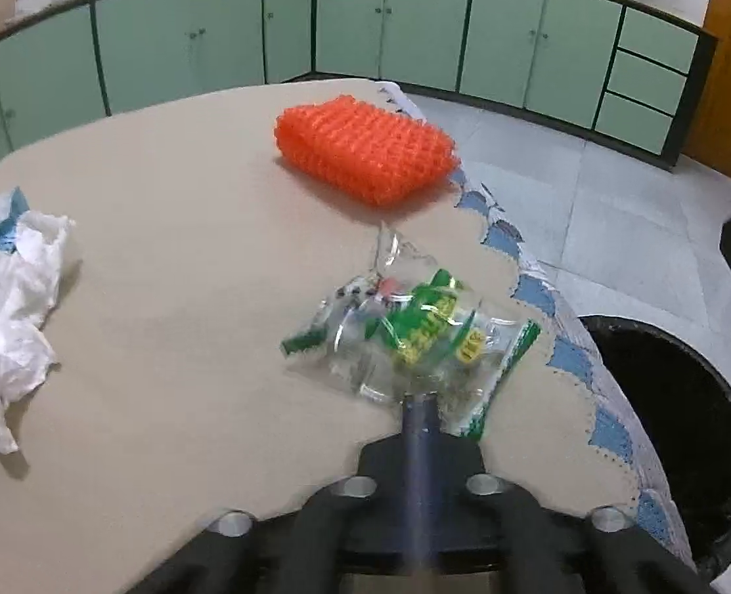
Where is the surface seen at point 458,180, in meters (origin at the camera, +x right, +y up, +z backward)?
(0.056, 0.073, -0.237)

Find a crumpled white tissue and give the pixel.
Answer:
[3,315]

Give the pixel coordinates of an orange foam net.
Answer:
(364, 154)

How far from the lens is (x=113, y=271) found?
187 millimetres

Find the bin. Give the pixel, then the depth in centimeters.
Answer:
[680, 433], 40.0 centimeters

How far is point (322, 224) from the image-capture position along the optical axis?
21.0cm

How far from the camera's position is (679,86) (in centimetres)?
121.6

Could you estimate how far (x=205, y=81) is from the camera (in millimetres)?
1573

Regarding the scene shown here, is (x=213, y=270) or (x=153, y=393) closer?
(x=153, y=393)

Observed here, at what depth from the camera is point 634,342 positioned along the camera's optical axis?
0.43m

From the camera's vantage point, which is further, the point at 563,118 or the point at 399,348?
the point at 563,118

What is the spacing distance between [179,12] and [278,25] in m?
0.67

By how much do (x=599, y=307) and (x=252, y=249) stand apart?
90.7 cm

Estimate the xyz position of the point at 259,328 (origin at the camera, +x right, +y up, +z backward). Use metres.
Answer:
(-0.043, -0.013, -0.159)

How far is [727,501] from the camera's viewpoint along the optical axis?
0.27 m

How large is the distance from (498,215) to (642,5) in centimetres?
186.3

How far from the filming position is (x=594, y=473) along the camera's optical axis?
110 mm

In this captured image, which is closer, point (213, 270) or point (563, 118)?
point (213, 270)

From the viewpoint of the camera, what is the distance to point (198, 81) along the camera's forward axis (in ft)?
5.07
